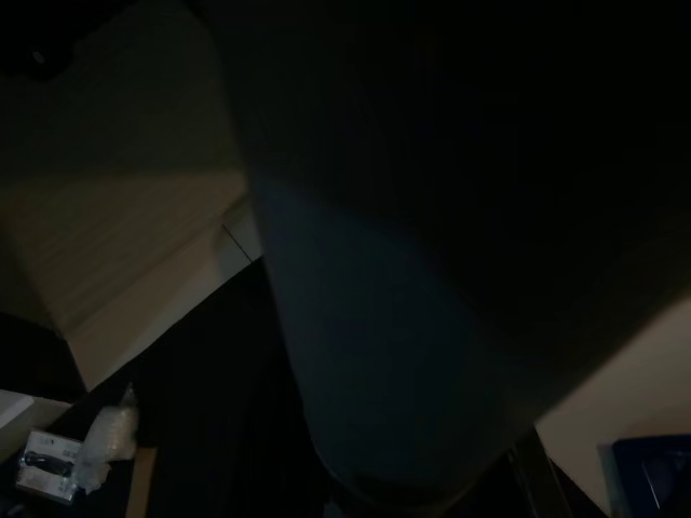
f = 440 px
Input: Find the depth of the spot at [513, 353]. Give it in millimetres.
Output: 75mm
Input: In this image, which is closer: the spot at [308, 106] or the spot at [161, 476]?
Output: the spot at [308, 106]
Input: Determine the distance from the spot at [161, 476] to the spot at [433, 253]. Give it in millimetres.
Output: 840mm
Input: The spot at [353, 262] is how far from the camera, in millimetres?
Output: 74mm
